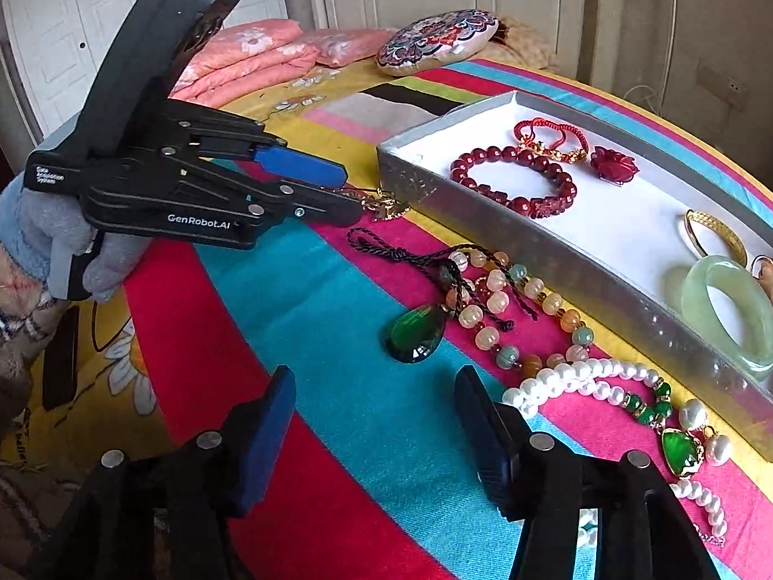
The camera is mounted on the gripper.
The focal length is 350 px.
Give the green teardrop pendant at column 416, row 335's coordinates in the camera frame, in centimeters, with axes x forward, y left, z up.
=> (13.7, -1.7, -1.8)
